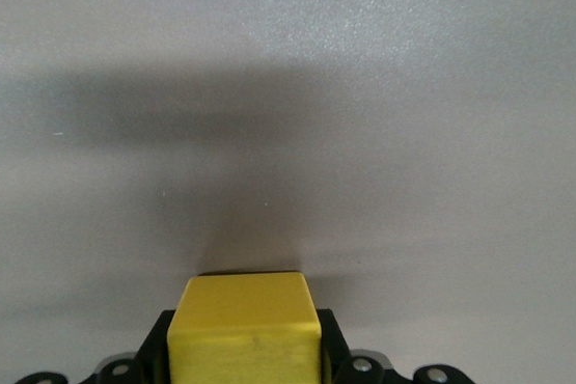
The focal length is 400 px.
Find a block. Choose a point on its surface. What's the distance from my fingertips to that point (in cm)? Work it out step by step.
Where the fingertips would meet: at (248, 328), depth ≈ 16.4 cm
Block: at (242, 348), depth ≈ 12.6 cm
Forward = object depth − fingertip depth = 12.6 − 16.4 = -3.8 cm
Right of the fingertips ≈ 0.1 cm
Down from the fingertips ≈ -0.8 cm
Straight-line distance = √(forward² + right² + down²) = √((-3.8)² + 0.1² + (-0.8)²) = 3.9 cm
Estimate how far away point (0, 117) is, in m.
0.154
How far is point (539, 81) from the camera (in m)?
0.152
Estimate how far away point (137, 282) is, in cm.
17.4
